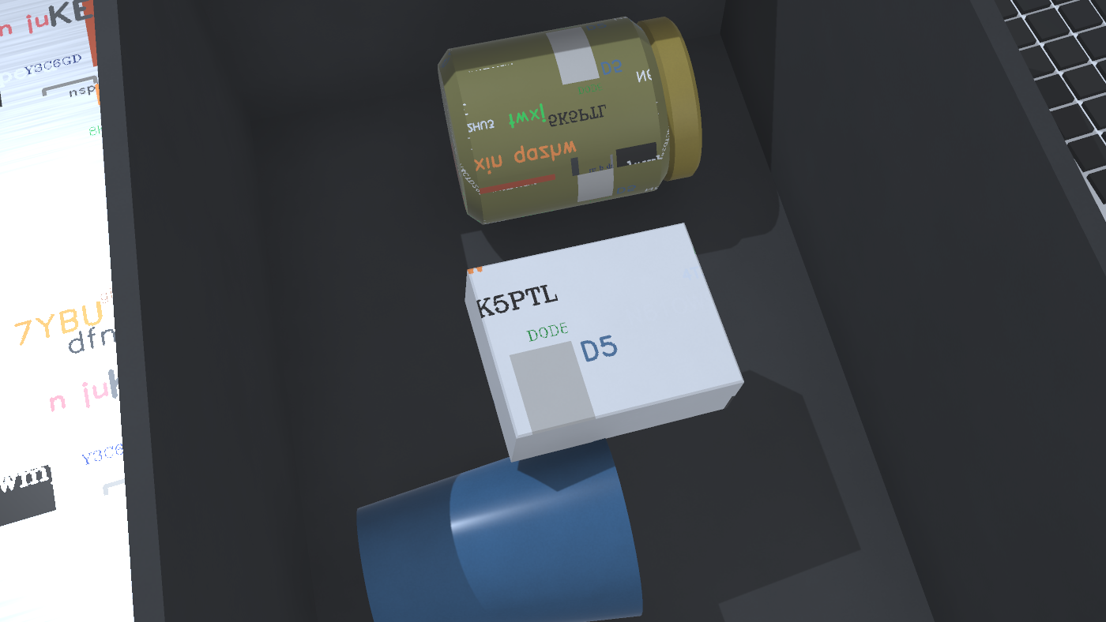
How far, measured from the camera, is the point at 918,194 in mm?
412

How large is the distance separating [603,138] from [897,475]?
188mm

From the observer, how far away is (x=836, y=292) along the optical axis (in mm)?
518

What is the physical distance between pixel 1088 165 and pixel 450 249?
1.005 feet

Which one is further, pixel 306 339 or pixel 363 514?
pixel 306 339

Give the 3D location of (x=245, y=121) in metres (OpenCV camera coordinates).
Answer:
(-0.150, -0.093, 0.576)

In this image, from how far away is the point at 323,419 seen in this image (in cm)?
52.3

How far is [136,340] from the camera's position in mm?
301

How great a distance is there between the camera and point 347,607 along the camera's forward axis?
0.486 meters

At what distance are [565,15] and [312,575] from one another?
28.9cm

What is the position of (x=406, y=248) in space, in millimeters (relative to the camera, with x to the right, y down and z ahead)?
(-70, -30, 561)

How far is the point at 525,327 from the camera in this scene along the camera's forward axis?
17.07 inches

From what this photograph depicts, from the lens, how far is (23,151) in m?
0.591

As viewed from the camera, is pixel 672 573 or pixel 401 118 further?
pixel 401 118

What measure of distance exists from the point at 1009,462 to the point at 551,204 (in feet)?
0.760

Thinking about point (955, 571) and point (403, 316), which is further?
point (403, 316)

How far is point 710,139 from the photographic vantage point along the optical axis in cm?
58.7

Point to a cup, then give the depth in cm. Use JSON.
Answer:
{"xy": [505, 545], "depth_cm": 42.7}
